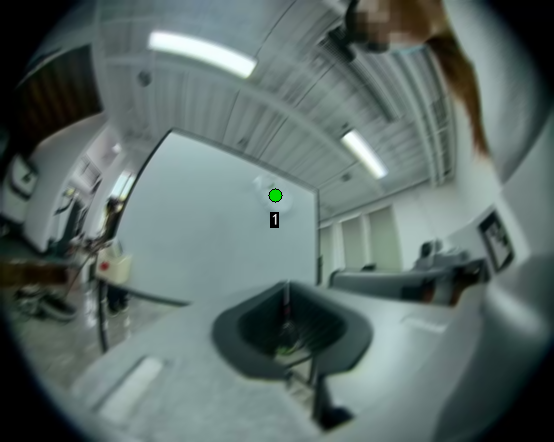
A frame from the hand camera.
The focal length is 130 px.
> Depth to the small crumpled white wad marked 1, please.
Maybe 79.3 cm.
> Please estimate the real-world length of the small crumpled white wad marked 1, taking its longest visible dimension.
Somewhere around 28.0 cm.
